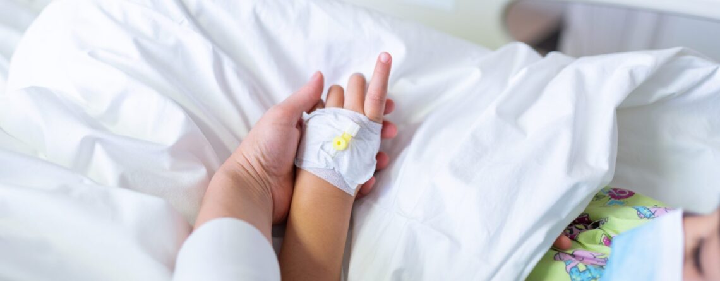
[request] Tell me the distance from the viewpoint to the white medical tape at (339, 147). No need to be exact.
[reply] Approximately 627 mm
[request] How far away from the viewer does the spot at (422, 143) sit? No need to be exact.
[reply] Approximately 657 mm
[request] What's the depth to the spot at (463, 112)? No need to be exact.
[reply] Approximately 676 mm
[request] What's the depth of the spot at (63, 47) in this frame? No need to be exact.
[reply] Approximately 684 mm
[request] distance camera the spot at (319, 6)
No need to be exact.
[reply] Approximately 723 mm
